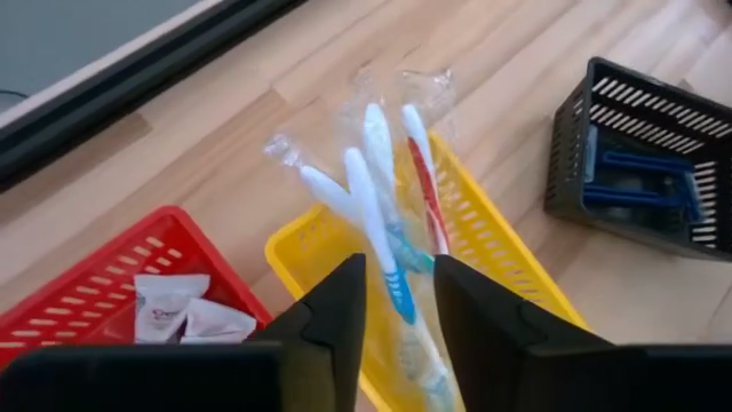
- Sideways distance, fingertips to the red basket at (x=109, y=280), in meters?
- 0.136 meters to the left
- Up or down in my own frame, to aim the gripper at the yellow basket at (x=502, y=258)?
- down
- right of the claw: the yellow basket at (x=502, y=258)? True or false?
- true
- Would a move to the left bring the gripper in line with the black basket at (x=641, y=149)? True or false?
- false
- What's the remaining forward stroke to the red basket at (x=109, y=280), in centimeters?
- roughly 5.7 centimeters
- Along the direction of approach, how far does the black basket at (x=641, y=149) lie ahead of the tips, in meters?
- roughly 0.198 meters
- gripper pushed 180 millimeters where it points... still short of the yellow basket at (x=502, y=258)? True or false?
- false
